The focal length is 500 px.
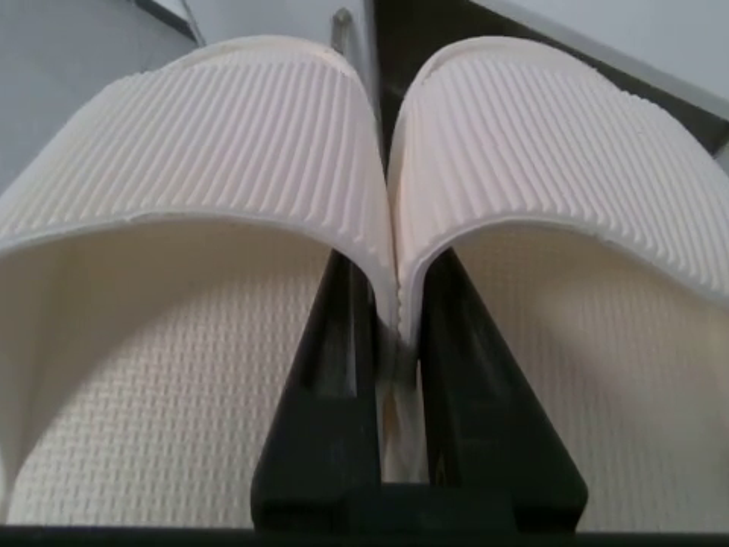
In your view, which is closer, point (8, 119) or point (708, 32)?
point (708, 32)

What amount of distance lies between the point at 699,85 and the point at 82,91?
163.0cm

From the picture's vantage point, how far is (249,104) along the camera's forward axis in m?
0.130

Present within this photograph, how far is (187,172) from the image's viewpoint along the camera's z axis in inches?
4.21

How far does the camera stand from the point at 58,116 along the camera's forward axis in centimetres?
145.7

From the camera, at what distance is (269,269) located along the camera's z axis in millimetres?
142

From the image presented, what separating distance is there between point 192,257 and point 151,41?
1.633 m

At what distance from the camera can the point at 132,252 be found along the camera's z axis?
0.444ft

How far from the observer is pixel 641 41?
29.0 cm

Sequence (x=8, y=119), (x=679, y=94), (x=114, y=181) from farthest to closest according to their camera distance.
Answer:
1. (x=8, y=119)
2. (x=679, y=94)
3. (x=114, y=181)

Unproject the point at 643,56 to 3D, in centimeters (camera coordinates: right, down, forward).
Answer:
(15.9, -12.4, 28.7)

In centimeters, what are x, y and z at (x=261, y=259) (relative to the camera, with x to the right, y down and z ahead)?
(-2.9, -0.4, 14.2)

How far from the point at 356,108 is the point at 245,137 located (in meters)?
0.034

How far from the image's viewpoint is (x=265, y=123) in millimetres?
122

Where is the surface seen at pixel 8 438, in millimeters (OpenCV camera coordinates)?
(-85, 39, 117)

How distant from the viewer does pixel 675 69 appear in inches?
11.13

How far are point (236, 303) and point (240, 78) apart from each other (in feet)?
0.209

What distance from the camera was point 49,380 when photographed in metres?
0.127

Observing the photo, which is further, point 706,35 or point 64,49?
point 64,49

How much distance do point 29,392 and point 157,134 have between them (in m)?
0.072

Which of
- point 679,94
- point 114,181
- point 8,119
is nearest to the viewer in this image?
point 114,181

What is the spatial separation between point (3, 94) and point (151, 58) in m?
0.483
